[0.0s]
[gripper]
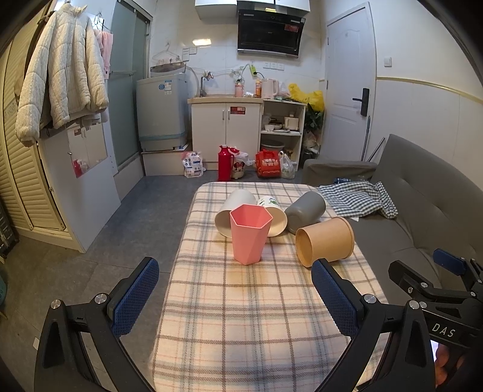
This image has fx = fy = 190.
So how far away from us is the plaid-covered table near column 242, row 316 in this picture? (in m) I'd estimate 0.239 m.
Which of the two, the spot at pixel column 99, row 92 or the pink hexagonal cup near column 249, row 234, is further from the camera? The spot at pixel column 99, row 92 is more distant.
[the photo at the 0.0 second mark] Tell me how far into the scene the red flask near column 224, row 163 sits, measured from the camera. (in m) 1.644 m, roughly.
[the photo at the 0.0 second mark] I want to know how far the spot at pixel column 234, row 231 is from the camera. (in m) Roughly 0.293 m from the viewpoint.
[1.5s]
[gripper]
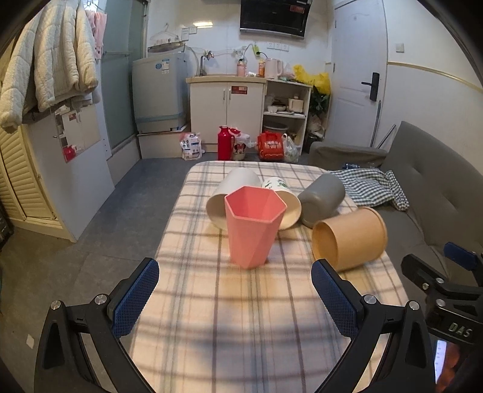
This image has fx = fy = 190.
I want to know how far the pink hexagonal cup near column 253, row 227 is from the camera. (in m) Depth: 0.187 m.
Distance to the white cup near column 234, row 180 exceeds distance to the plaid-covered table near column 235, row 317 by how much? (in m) Just about 0.105 m.
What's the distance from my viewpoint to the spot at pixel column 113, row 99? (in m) The camera is 1.120 m from the spot at pixel column 113, row 99.
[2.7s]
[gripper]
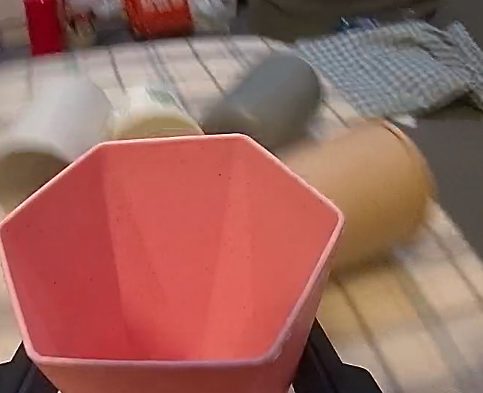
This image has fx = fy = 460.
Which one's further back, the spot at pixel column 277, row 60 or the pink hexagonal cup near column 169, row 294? The spot at pixel column 277, row 60 is the farther one.
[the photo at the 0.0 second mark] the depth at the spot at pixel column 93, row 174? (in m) Roughly 1.011 m from the viewpoint.
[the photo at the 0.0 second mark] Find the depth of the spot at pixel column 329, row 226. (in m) I'd say 0.301 m.
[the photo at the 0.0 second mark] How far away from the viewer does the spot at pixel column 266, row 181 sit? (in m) That's 1.813 m.
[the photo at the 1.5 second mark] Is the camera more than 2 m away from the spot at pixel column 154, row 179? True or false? false
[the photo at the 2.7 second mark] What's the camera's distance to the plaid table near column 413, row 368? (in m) Roughly 0.238 m.
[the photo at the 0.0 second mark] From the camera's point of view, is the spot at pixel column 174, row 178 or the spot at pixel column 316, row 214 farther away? Farther: the spot at pixel column 174, row 178
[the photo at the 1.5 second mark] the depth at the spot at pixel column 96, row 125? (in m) I'd estimate 0.985 m.
